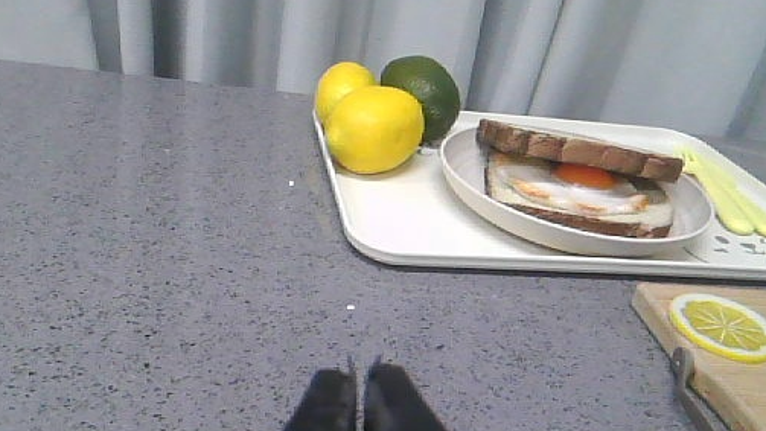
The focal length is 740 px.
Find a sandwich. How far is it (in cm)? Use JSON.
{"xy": [580, 183], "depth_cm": 52.6}
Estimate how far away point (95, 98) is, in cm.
62.2
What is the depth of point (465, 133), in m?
0.594
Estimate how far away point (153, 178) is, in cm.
51.1
